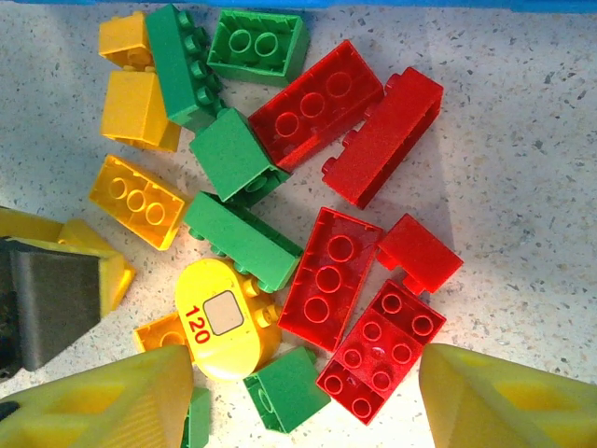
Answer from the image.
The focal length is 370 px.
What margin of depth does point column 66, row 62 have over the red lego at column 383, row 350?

Point column 66, row 62 is farther from the camera than the red lego at column 383, row 350 by 9.5 cm.

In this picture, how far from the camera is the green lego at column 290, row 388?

Seen from the camera, the green lego at column 290, row 388 lies at a depth of 17.7 cm.

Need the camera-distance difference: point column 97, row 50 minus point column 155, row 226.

The extra depth of point column 97, row 50 over point column 155, row 226 is 4.6 cm.

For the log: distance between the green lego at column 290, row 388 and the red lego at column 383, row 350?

The distance separating the green lego at column 290, row 388 and the red lego at column 383, row 350 is roughly 4.9 cm.

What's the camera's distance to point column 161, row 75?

The camera is separated from point column 161, row 75 by 19.9 cm.

